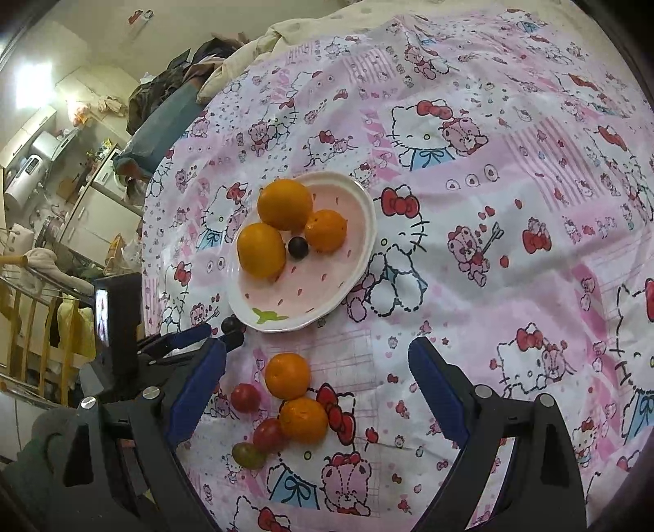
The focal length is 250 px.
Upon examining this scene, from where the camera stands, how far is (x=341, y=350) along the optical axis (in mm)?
214

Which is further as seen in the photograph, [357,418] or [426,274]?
[426,274]

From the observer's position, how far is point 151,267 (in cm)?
45.2

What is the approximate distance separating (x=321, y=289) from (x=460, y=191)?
0.558ft

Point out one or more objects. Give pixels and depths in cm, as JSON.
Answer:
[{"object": "small tangerine", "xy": [325, 230], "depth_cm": 24.7}, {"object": "cloth", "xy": [490, 205], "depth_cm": 17.7}, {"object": "loose dark grape", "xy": [231, 325], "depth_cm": 28.4}]

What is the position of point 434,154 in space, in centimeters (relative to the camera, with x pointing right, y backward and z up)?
(12.8, -23.3, 12.9)

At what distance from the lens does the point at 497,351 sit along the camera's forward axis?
14.8 centimetres

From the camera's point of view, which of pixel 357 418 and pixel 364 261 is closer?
pixel 357 418

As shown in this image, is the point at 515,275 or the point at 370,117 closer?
the point at 515,275

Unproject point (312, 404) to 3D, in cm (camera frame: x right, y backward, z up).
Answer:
(-0.4, -19.2, -11.1)

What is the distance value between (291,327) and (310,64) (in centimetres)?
60.0

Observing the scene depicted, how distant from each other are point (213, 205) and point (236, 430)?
1.156 feet

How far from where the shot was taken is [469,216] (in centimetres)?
18.7

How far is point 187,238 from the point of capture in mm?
395

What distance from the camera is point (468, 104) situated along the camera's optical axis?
0.730 feet

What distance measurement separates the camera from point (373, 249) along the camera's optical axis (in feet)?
0.78

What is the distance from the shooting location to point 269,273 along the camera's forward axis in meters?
0.28

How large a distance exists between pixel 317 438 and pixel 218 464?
142 millimetres
